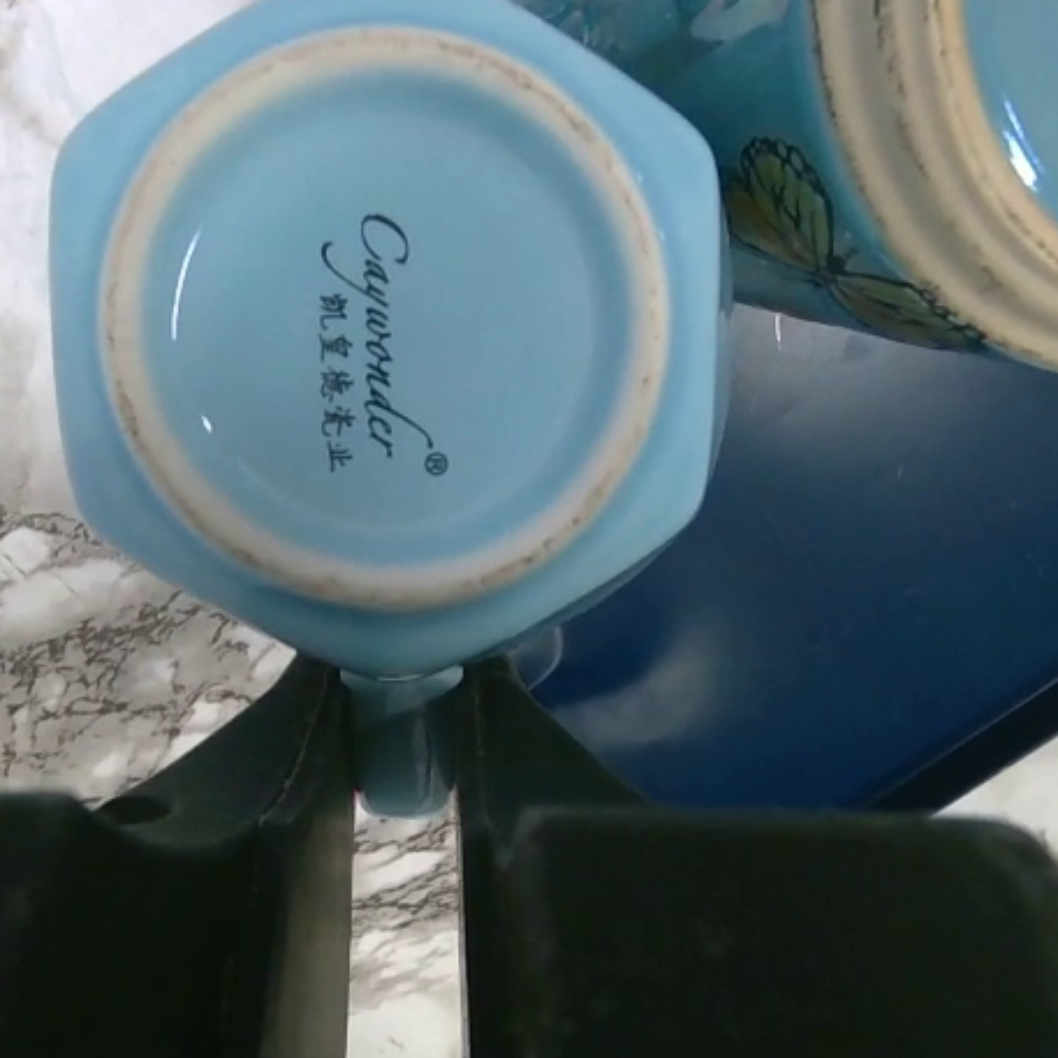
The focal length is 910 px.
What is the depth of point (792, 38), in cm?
8.4
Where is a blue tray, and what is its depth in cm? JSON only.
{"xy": [924, 568], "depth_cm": 22.1}
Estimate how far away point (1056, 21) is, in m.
0.08
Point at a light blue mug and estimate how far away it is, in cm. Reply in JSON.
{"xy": [390, 283], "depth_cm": 9.3}
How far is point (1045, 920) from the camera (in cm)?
3.1
